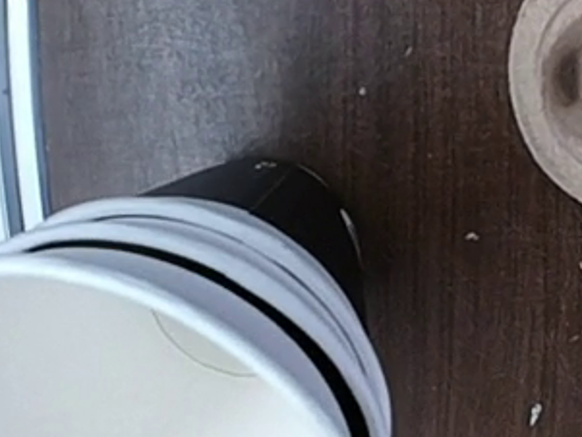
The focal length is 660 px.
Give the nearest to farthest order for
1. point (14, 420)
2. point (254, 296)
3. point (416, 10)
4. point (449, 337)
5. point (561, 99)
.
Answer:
point (254, 296)
point (14, 420)
point (561, 99)
point (416, 10)
point (449, 337)

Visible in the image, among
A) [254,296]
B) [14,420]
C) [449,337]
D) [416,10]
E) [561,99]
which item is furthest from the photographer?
[449,337]

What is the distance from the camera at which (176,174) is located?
22.8 cm

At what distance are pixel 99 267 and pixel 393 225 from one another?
0.492 ft

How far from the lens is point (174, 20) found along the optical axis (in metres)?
0.21

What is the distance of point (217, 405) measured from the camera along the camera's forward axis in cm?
16.8

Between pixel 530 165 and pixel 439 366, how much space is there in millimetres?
80

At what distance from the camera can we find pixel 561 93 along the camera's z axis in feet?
0.59

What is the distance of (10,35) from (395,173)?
15.0cm

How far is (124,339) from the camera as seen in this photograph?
15.3cm

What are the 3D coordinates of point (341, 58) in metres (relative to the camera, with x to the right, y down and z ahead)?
(0.016, -0.052, 0.209)

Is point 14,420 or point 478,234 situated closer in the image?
point 14,420

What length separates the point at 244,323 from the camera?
0.09m

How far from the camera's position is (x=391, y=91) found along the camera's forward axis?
209 mm

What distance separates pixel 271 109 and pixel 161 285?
0.14m

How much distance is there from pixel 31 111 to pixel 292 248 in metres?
0.16

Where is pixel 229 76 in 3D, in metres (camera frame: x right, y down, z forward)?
(-0.021, -0.047, 0.216)

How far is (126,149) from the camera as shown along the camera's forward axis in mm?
229

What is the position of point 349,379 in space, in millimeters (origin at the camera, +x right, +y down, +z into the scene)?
(9, 25, 98)

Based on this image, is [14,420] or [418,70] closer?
[14,420]

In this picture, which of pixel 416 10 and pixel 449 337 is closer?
pixel 416 10

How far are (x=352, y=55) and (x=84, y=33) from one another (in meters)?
0.10

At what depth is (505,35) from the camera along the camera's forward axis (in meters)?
0.20
